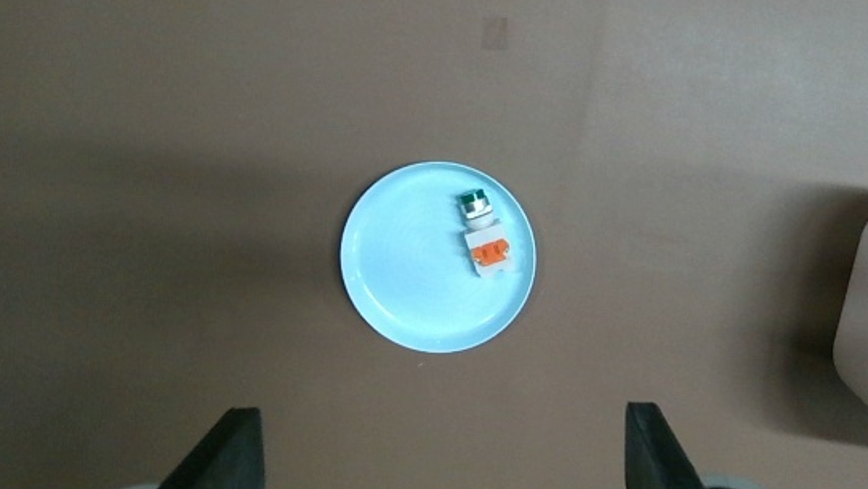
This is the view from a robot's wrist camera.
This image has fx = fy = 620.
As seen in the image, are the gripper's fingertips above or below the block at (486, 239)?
Below.
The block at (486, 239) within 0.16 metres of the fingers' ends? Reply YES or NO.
NO.
